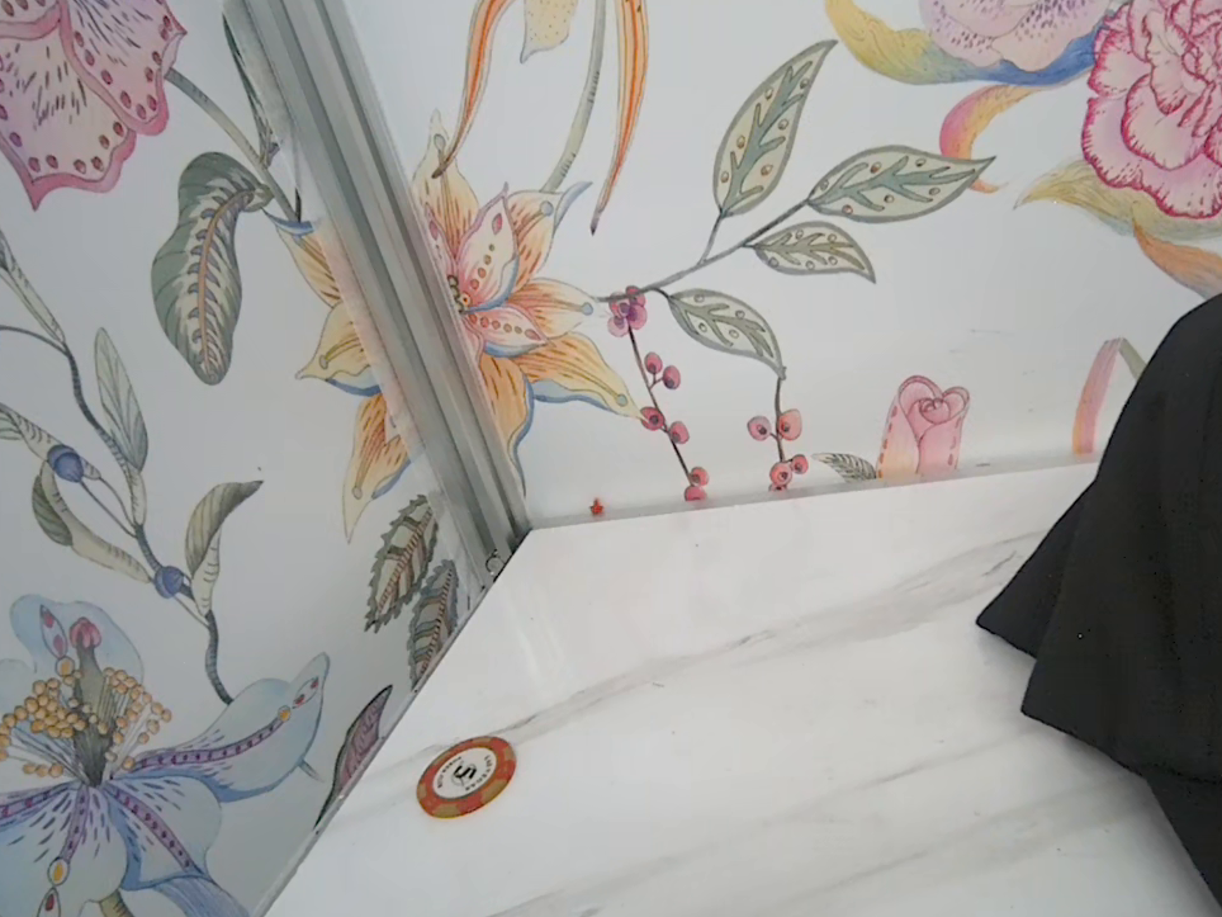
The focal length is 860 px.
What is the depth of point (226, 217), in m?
0.395
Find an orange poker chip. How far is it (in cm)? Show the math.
Position in the image: (465, 775)
Edge pixels: (418, 801), (514, 753)
Apparent size = sqrt((514 - 418)**2 + (801 - 753)**2) = 107 px
Actual size ~ 4.0 cm
Depth = focal length * actual size / apparent size = 860 * 4.0 / 107 = 32.1 cm
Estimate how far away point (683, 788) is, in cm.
30.7
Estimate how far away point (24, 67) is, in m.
0.312
